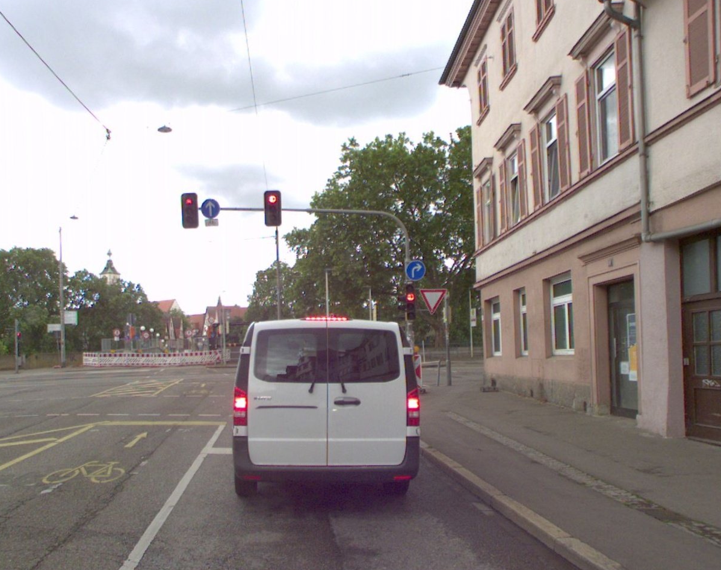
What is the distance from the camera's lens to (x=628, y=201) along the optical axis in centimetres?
1086

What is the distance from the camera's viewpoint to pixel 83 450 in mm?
8255

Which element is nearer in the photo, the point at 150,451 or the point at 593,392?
the point at 150,451

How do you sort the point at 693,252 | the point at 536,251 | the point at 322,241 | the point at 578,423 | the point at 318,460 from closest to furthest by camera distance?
the point at 318,460, the point at 693,252, the point at 578,423, the point at 536,251, the point at 322,241

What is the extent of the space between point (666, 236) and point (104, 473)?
8.72 meters

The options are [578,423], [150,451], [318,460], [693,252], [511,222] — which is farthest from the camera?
[511,222]

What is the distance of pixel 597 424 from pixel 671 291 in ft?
8.69

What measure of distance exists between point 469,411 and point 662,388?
14.2 ft

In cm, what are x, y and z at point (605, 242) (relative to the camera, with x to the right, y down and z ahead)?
(442, -70, 1164)

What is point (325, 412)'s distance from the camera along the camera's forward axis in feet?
17.8

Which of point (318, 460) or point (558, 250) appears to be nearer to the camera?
point (318, 460)

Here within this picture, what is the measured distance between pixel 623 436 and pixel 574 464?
235cm

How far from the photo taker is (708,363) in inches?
363

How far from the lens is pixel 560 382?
44.6 feet

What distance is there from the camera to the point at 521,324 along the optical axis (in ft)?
55.2

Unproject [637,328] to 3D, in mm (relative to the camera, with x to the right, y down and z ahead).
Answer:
(4543, 796, 10470)

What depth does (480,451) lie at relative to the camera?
325 inches

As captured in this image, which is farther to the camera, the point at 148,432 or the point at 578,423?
the point at 578,423

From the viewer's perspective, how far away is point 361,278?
4205 centimetres

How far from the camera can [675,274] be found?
9784mm

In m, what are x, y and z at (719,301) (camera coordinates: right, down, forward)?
(4.98, 0.29, 9.03)

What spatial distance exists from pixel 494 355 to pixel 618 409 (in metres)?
8.00

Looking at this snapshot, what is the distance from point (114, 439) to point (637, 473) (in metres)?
7.74
